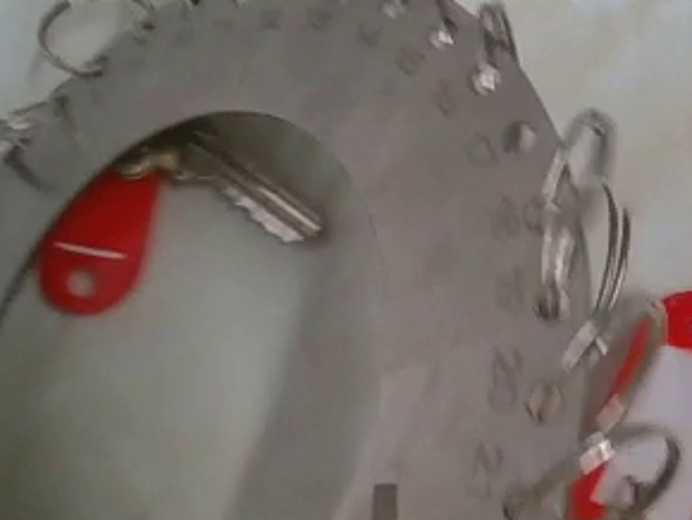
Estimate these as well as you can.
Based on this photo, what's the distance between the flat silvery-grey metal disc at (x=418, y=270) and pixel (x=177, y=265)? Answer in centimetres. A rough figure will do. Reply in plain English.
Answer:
Close to 7 centimetres.
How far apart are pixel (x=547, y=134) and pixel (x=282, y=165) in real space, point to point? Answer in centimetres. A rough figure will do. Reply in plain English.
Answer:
Somewhere around 7 centimetres.
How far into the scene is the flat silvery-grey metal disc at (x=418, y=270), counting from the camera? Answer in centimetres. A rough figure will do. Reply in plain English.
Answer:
I'd say 12 centimetres.
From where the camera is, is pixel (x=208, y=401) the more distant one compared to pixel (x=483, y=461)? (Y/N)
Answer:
Y
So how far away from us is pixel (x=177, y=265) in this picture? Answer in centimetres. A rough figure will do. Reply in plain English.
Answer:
It's roughly 18 centimetres from the lens.
